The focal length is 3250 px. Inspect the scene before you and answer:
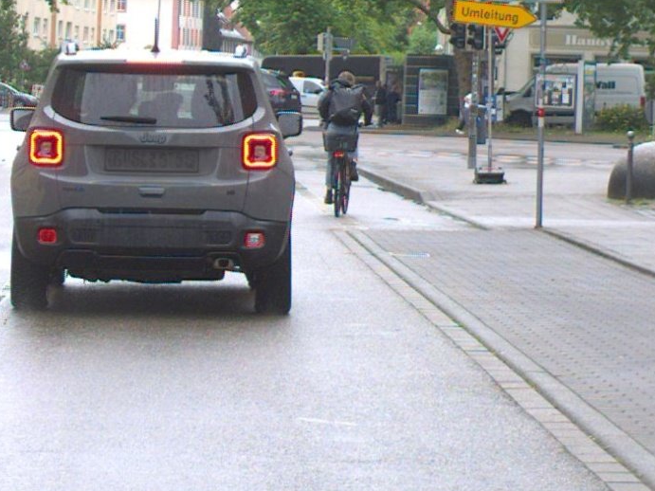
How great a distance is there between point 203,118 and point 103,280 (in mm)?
1556

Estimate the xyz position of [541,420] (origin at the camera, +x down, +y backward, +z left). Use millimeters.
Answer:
(764, -14378, -944)

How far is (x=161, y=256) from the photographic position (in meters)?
19.8

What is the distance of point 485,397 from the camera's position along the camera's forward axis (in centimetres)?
1536

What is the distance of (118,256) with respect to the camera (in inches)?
778

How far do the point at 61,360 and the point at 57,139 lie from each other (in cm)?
322

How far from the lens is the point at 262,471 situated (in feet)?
40.7

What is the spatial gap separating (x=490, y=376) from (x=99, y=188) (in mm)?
3817

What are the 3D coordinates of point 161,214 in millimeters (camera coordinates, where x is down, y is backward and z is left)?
(-187, -19739, 1006)

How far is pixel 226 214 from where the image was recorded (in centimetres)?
1976

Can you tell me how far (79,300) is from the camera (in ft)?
66.7

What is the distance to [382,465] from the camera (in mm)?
12759

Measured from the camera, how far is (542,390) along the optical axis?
1583cm

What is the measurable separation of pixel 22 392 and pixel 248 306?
587 centimetres

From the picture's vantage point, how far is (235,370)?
1656cm

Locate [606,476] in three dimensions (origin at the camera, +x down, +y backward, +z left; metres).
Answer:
(0.88, -12.52, -1.07)
